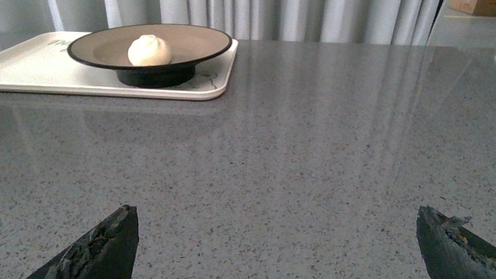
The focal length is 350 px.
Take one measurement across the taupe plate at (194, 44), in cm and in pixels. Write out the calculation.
Physical span ~ 18.3 cm
Edges: (70, 56), (217, 56)
Span in the image = 217 - 70 = 147 px
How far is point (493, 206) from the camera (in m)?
0.28
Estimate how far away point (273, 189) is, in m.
0.29
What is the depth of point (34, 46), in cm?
63.3
